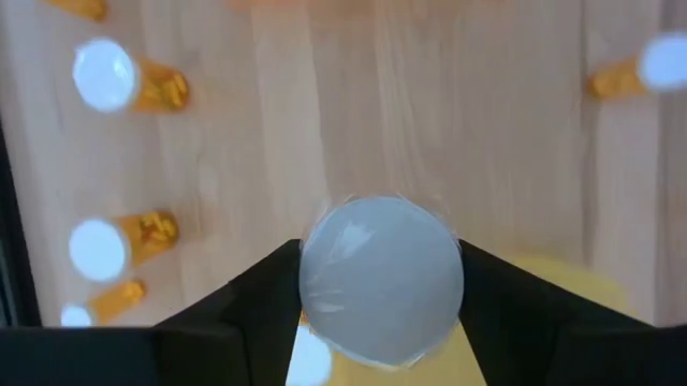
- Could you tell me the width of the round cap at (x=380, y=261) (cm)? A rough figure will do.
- 4 centimetres.
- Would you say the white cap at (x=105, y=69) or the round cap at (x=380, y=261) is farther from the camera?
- The white cap.
